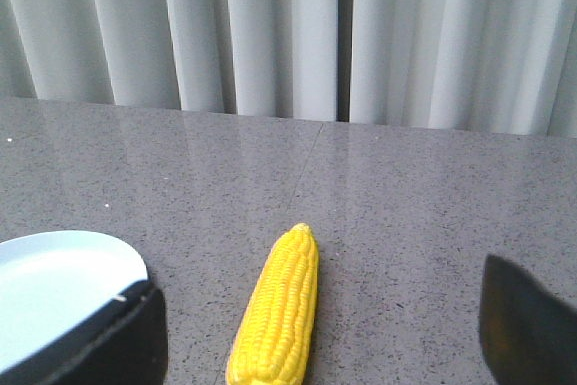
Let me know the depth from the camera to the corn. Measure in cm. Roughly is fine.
31 cm from the camera.
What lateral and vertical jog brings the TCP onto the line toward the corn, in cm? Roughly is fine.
Move 3 cm left and 14 cm down to align with the corn.
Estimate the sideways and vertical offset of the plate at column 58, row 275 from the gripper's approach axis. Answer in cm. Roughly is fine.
To line the gripper up with the plate at column 58, row 275 in its own frame, it should move 23 cm left and 16 cm down.
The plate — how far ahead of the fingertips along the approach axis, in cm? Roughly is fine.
28 cm from the fingertips.
